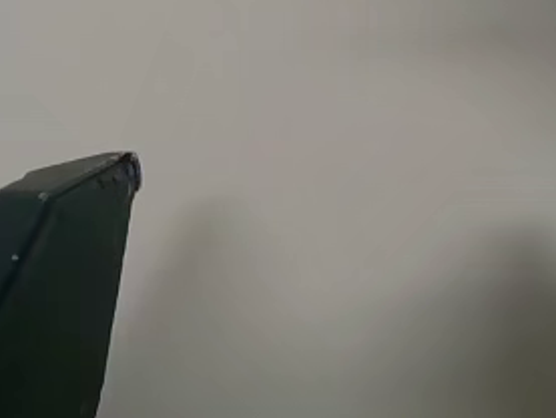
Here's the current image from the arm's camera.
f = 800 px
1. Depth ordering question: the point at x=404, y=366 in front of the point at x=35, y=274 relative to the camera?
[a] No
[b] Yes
[a]
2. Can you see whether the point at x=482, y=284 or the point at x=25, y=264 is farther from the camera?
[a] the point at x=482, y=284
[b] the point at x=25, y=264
[a]
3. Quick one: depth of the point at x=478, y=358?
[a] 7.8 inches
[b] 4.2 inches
[b]
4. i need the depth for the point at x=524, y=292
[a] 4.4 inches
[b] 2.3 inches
[a]
